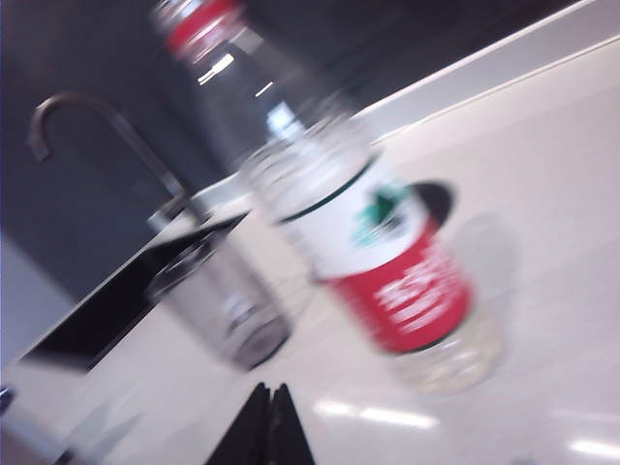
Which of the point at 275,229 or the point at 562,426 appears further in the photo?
the point at 275,229

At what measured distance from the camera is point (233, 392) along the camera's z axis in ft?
1.141

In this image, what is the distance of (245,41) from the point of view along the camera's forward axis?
188 mm

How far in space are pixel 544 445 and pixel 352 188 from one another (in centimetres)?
13.3

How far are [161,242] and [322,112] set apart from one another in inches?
39.45

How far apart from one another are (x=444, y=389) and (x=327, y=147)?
141mm

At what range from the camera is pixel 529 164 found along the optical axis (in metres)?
0.384

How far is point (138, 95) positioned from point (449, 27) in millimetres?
657

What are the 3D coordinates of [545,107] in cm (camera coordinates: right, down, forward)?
(23.9, -12.9, 46.0)

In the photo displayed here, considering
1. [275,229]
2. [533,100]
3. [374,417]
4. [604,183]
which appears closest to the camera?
[374,417]

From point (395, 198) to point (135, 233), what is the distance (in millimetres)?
1251

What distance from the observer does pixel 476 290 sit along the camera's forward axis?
0.286 metres

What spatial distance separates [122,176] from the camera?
116.2cm

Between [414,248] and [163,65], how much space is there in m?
0.822

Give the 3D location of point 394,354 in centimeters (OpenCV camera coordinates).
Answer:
(4.0, 6.2, 22.3)

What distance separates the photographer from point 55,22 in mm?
915

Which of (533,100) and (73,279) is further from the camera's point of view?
(73,279)

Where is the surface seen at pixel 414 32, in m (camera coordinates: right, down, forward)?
(0.136, -0.275, 0.612)

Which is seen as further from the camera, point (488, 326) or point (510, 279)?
point (510, 279)

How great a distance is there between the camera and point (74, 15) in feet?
2.896

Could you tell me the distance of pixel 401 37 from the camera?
0.624 metres

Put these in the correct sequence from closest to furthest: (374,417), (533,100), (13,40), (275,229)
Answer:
1. (374,417)
2. (533,100)
3. (275,229)
4. (13,40)

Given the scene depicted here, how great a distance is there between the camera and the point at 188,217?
3.582ft
